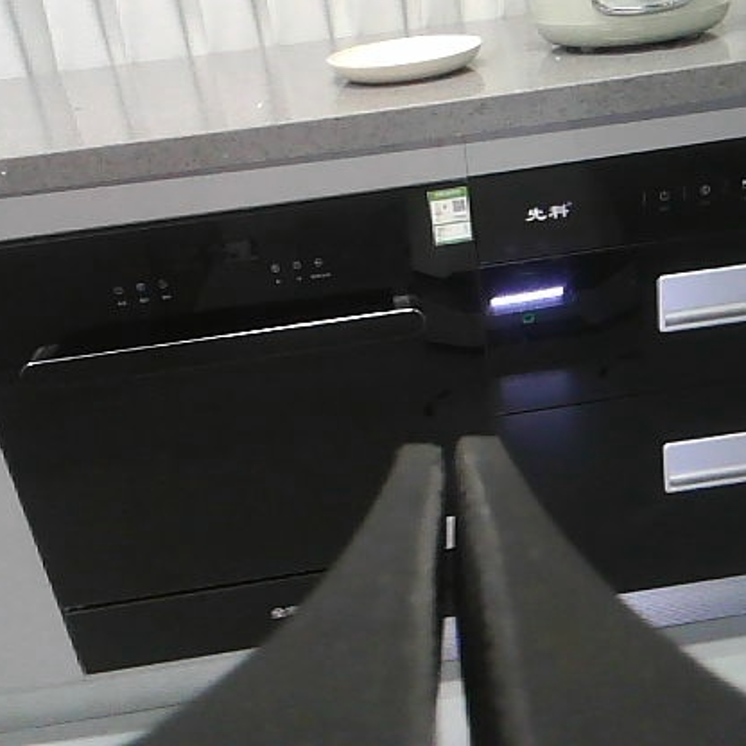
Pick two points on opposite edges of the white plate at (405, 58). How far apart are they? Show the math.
Real size ≈ 17.0 cm
Edges: (335, 69), (477, 48)
Size in pixels = √((477 - 335)² + (69 - 48)²) = 144 px
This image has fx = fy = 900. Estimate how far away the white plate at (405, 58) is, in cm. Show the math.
Distance from the camera = focal length · real size / size in pixels = 900 · 17.0 / 144 = 106.2 cm
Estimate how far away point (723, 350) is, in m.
1.104
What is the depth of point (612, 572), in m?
1.233
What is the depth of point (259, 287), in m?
1.019
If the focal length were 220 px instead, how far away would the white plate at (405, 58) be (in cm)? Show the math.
Distance from the camera = focal length · real size / size in pixels = 220 · 17.0 / 144 = 26.0 cm
